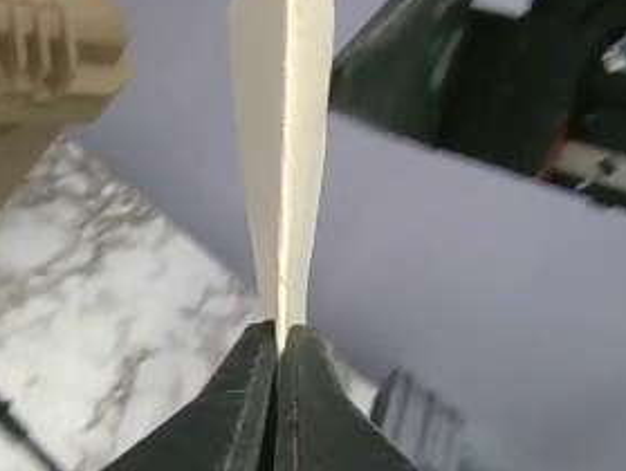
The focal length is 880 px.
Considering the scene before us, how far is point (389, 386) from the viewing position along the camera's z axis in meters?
0.873

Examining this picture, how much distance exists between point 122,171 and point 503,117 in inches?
24.67

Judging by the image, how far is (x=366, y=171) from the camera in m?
0.793

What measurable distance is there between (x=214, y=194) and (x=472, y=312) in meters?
0.271

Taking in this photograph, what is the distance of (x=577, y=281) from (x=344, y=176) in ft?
0.762

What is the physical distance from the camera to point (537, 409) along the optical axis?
2.875 ft

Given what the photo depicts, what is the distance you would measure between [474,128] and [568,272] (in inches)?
21.37

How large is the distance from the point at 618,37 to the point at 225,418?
8.68 inches

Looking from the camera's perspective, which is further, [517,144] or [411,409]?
[411,409]

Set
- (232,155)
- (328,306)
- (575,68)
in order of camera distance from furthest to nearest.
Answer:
(328,306) → (232,155) → (575,68)

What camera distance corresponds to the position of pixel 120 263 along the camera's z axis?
0.750m

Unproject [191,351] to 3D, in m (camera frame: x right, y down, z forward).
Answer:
(-0.100, 0.096, 0.734)

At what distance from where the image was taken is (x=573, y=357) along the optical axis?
836 mm

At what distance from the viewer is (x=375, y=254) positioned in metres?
0.834

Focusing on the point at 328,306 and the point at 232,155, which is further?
the point at 328,306

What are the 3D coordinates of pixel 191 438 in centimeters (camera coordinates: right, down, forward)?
(-1.3, 2.2, 9.5)

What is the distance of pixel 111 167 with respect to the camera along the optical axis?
85.5 centimetres

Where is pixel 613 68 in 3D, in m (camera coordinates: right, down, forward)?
(0.094, -0.052, 0.274)

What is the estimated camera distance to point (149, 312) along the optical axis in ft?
2.405

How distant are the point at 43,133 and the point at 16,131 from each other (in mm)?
23

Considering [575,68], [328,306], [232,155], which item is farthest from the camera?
[328,306]

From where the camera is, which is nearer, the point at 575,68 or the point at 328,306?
the point at 575,68

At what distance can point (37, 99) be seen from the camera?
0.523 meters
